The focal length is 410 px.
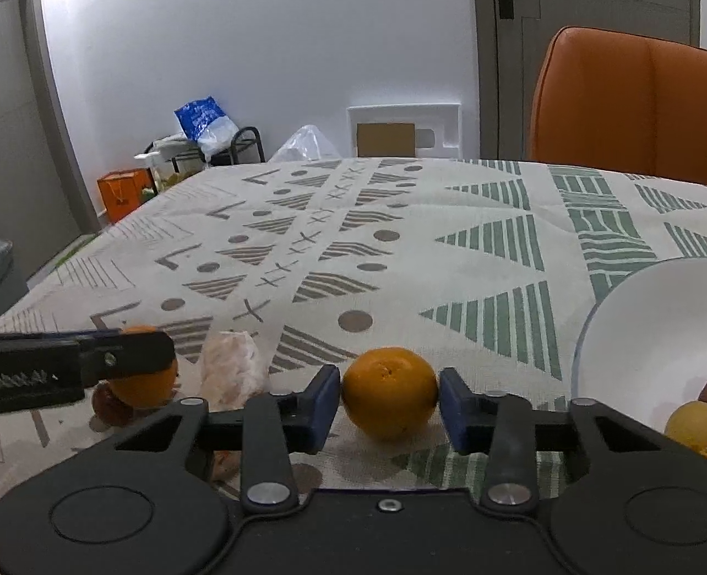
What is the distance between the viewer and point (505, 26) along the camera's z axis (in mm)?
1203

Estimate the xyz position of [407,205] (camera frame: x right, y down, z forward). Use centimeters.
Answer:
(4.4, -6.8, 33.4)

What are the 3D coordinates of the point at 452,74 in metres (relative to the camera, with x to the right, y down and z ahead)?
(0.367, -0.815, 1.390)

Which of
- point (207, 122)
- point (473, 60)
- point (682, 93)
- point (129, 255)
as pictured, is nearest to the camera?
point (129, 255)

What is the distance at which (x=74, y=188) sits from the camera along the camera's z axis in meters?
2.145

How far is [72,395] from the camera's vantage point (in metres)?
0.109

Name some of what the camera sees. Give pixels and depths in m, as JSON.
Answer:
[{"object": "white bowl", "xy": [654, 310], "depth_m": 0.159}]

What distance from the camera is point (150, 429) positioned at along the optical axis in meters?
0.078

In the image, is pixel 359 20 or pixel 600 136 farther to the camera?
pixel 359 20

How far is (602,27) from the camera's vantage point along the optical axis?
105.9 centimetres

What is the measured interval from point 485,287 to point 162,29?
7.119 feet

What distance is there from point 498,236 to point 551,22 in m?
1.389

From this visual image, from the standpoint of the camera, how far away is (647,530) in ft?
0.128

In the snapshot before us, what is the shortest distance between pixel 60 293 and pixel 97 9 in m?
2.402

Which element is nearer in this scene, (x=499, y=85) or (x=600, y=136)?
(x=600, y=136)

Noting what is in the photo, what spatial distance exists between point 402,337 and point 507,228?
13.1 centimetres

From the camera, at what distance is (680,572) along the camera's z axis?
1.16 inches

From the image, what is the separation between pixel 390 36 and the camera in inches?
54.19
